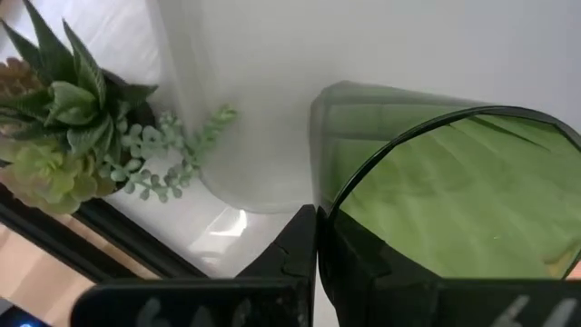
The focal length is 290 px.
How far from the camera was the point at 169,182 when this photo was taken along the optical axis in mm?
222

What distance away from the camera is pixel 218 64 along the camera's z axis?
248 millimetres

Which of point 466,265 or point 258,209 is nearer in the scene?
point 466,265

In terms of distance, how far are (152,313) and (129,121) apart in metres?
0.197

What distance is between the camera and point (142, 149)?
8.02 inches

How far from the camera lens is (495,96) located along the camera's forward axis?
0.251 meters

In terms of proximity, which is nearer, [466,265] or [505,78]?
[466,265]

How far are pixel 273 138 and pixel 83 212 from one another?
19.4 centimetres

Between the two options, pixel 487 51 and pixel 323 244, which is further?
pixel 487 51

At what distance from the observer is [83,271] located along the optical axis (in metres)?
0.295

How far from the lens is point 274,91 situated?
25.4cm

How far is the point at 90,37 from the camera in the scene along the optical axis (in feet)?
0.802

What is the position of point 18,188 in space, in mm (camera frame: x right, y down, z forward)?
(-188, 15, 199)

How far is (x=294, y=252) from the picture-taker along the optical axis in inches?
2.69

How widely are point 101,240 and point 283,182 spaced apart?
19.4 cm

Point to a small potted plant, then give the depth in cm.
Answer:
[64,136], 17.5 cm

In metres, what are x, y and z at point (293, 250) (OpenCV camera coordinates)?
(0.000, 0.020, 0.070)

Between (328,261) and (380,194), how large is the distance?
5.6 centimetres
